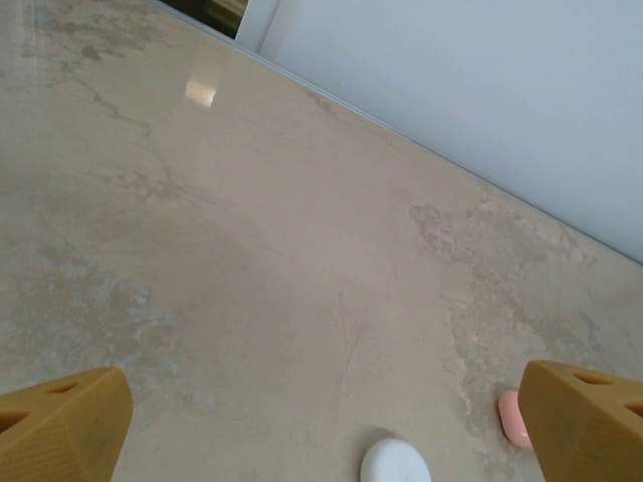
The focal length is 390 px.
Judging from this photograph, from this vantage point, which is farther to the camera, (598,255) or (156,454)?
(598,255)

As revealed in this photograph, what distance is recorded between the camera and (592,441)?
7.0 cm

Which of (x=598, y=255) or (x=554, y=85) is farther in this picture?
(x=598, y=255)

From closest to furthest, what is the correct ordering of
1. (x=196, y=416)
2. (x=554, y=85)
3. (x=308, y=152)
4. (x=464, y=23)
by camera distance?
1. (x=196, y=416)
2. (x=308, y=152)
3. (x=464, y=23)
4. (x=554, y=85)

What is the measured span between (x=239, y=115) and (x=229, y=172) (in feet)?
0.284

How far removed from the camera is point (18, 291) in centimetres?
22.3

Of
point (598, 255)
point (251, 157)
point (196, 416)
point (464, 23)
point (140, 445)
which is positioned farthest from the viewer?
point (598, 255)

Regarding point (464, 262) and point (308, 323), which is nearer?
point (308, 323)

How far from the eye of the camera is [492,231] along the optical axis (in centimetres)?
51.8

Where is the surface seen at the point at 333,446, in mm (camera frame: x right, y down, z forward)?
(10, 137, 256)

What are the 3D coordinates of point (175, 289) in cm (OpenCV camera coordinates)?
(-9.7, 3.5, 26.8)

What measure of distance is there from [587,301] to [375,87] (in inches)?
17.06

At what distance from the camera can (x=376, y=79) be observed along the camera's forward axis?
0.599 metres

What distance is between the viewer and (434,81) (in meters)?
0.589

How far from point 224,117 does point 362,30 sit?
277mm

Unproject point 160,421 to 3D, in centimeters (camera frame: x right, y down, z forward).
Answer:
(-8.9, 10.3, 21.9)

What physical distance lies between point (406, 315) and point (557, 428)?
0.917 feet

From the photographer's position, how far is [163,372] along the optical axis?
23.4cm

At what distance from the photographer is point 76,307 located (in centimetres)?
23.2

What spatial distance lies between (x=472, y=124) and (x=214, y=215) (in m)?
0.491

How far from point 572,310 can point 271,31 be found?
0.559m

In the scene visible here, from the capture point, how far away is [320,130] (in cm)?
46.7

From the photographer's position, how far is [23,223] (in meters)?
0.245
